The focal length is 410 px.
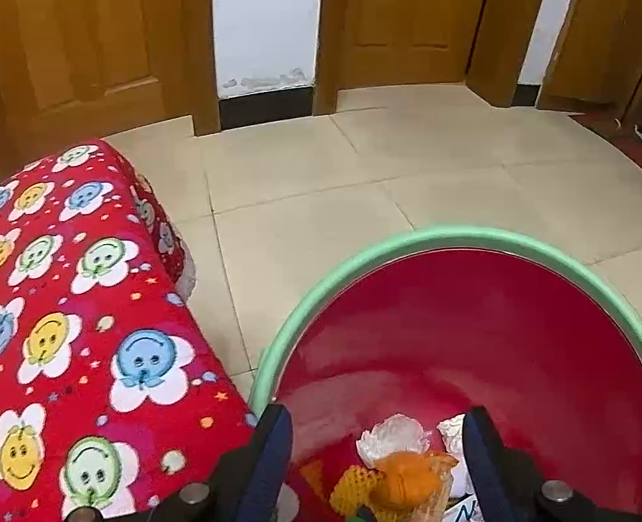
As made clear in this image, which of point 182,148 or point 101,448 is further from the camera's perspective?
point 182,148

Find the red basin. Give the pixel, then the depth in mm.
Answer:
(467, 336), 298 mm

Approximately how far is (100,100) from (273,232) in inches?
38.24

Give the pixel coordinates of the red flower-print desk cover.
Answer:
(24,349)

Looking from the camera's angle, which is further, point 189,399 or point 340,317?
point 340,317

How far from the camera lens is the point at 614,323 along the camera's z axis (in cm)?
20.5

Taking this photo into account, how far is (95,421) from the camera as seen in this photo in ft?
0.43

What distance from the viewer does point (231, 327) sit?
0.85 metres

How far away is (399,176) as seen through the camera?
1.25 meters

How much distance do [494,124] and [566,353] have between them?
1589 mm

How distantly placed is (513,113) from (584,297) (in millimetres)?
1798

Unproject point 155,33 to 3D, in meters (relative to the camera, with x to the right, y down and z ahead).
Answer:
(-0.626, -0.835, 1.233)

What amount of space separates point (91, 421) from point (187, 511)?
3.64 inches

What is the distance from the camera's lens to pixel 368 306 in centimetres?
25.9

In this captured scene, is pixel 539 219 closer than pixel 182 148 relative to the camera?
Yes

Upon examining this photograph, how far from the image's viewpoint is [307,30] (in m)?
1.25

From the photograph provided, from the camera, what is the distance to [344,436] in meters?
0.36

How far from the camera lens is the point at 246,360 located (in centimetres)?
79.2

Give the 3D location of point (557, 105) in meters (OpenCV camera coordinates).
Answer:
(1.213, -0.876, 1.795)
